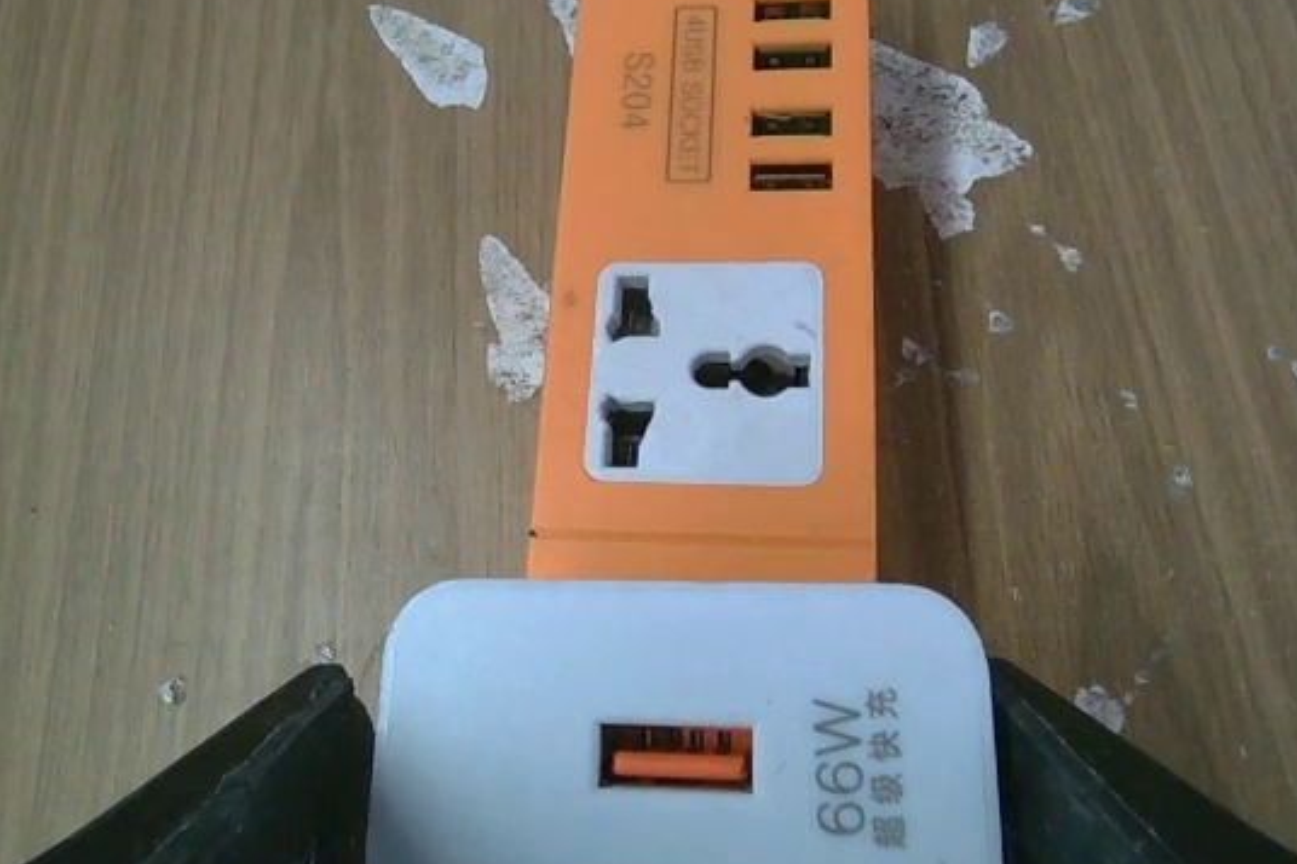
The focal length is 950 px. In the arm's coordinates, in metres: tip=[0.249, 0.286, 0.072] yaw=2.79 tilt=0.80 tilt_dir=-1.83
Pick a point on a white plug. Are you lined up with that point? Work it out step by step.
White plug: pixel (632, 768)
Spot straight below the gripper: (659, 716)
Error right in the image ≈ 0.000 m
Error up in the image ≈ -0.003 m
Image right, in the arm's axes = (cos(yaw), sin(yaw)) = (cos(2.79), sin(2.79)) = (-0.939, 0.344)
Image up, in the arm's axes = (-sin(yaw), cos(yaw)) = (-0.344, -0.939)
Move = error right × image right + error up × image up = 0.000 × (-0.939, 0.344) + (-0.003) × (-0.344, -0.939) = (0.001, 0.003) m
Target = tip + move = (0.249, 0.286) + (0.001, 0.003) = (0.250, 0.289) m
Length of the move = √(0.001² + 0.003²) = 0.003 m
Lined up (within 0.02 m)? 0.003 < 0.02, so yes
